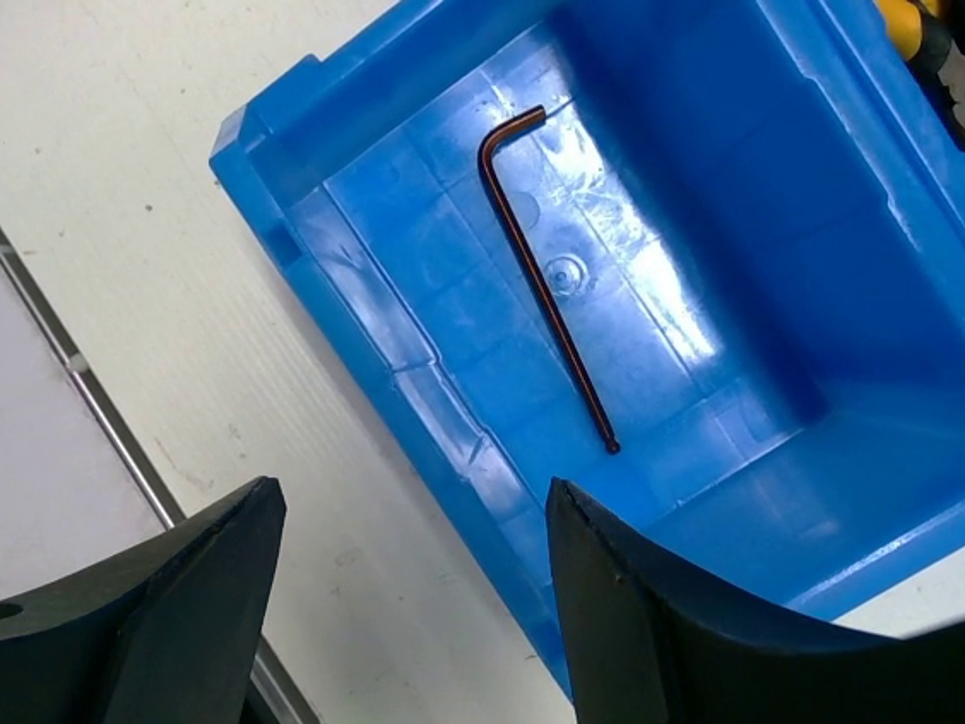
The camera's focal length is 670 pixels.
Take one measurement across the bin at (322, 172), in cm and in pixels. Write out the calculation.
Actual size ≈ 15.9 cm
Edges: (406, 453), (933, 111)
Size in pixels = √((933 - 406)² + (453 - 111)²) = 628 px
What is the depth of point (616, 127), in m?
0.275
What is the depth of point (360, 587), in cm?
31.3
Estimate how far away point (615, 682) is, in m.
0.095
